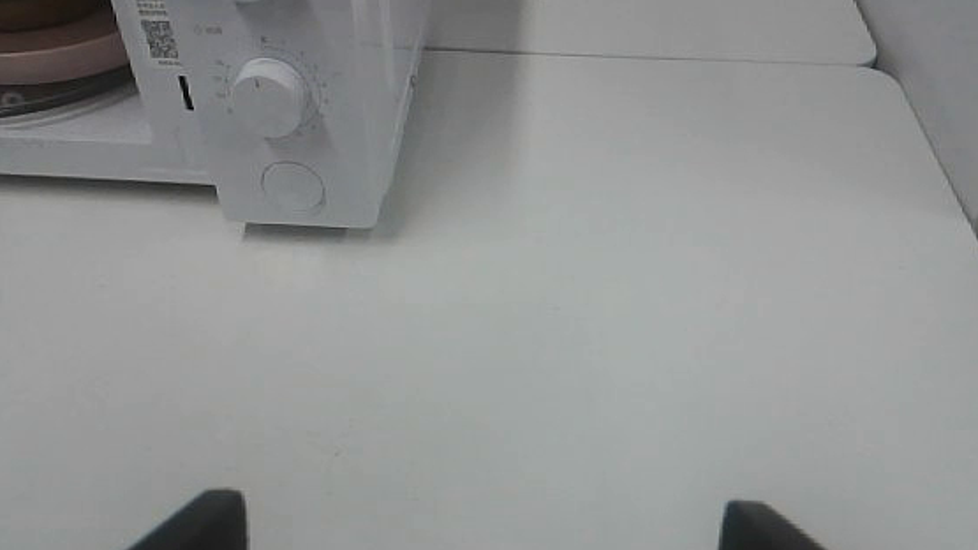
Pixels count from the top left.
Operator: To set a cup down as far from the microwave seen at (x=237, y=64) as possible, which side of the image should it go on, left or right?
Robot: right
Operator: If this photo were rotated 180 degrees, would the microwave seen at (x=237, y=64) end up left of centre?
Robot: no
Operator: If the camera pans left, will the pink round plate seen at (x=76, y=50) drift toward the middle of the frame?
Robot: yes
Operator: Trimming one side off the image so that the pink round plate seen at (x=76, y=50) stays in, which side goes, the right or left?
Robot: right
